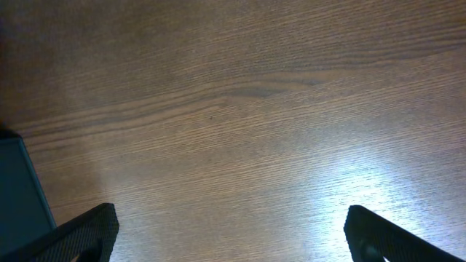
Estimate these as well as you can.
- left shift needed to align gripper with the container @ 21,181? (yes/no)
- Yes.
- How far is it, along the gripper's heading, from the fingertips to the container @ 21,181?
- 13.6 cm.
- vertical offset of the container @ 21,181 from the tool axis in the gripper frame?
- 8.6 cm down.
